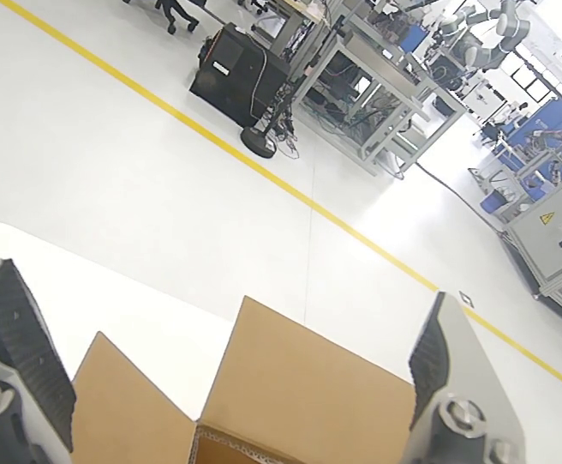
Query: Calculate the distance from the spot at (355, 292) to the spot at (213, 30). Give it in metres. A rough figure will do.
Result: They're about 2.79 metres apart.
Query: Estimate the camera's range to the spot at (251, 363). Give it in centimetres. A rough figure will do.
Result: About 36 centimetres.
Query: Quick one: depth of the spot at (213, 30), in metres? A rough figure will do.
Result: I'd estimate 3.80 metres.
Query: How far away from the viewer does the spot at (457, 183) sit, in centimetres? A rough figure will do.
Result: Maybe 542 centimetres.
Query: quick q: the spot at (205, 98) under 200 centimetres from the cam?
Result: No.
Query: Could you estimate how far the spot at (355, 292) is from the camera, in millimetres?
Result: Roughly 2320 millimetres from the viewpoint.
